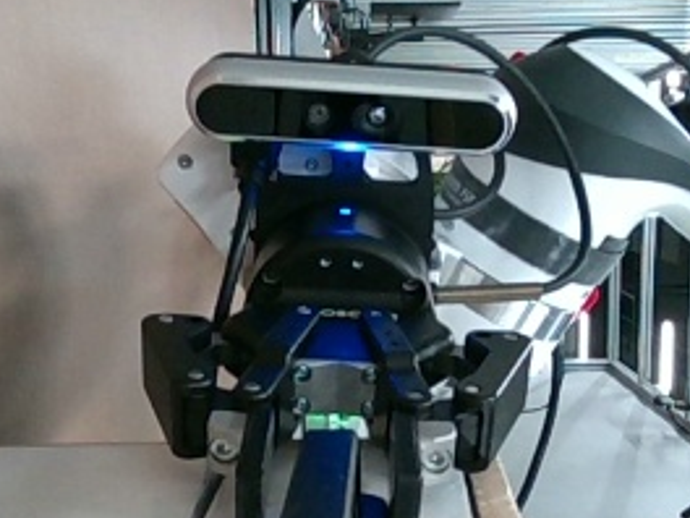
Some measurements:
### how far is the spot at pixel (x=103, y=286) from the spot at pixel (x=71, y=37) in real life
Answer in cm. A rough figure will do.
14 cm

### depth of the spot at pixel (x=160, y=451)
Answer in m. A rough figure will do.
0.35 m

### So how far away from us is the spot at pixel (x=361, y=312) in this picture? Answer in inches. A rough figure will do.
13 in

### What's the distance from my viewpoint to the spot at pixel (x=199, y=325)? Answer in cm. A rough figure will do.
33 cm

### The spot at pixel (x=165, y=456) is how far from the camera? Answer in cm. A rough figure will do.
34 cm

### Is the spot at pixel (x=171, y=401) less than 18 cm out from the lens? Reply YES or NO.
NO

